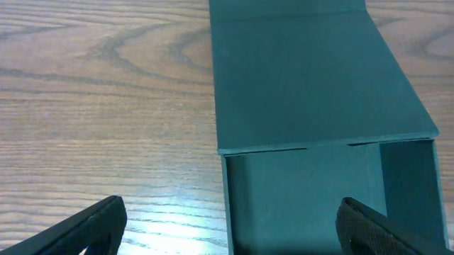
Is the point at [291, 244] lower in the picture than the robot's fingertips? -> yep
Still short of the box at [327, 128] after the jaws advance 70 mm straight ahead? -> yep
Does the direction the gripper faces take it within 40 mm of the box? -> nope
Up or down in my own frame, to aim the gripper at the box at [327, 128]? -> down
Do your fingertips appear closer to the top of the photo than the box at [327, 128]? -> nope
